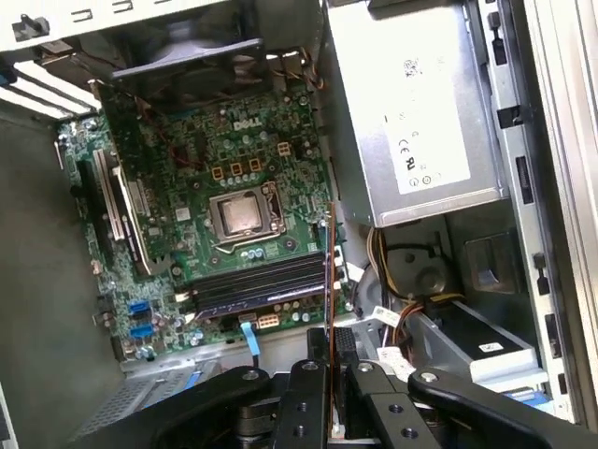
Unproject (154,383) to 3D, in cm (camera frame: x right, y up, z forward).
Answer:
(-14.0, -14.9, 35.3)

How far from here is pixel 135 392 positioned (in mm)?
341

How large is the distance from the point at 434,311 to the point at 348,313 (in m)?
0.10

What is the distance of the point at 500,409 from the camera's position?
0.09 meters

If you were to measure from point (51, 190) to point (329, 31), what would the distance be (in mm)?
282

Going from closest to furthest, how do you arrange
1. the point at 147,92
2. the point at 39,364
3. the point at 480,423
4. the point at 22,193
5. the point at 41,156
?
the point at 480,423 < the point at 147,92 < the point at 39,364 < the point at 22,193 < the point at 41,156

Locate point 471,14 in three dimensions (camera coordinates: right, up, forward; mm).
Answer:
(97, 120, 206)

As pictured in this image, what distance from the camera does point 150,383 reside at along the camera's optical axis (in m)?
0.35

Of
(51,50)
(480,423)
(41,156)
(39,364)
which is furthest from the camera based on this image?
(41,156)

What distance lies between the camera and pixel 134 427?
8.2 centimetres

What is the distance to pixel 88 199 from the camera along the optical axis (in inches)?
14.02

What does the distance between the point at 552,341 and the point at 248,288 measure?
24.5 centimetres

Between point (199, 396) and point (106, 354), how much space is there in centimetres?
31.5

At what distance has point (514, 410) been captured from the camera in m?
0.09

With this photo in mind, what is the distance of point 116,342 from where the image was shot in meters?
0.37

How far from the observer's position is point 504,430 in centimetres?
8.5

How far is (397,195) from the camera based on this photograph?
216mm

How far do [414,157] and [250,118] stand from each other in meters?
0.19

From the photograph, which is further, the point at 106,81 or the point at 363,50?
the point at 106,81

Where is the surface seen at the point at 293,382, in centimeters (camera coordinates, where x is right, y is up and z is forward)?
(-0.2, -4.5, 10.8)

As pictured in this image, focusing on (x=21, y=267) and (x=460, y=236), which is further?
(x=460, y=236)

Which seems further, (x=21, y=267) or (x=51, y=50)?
(x=21, y=267)

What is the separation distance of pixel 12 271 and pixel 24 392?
3.39 inches
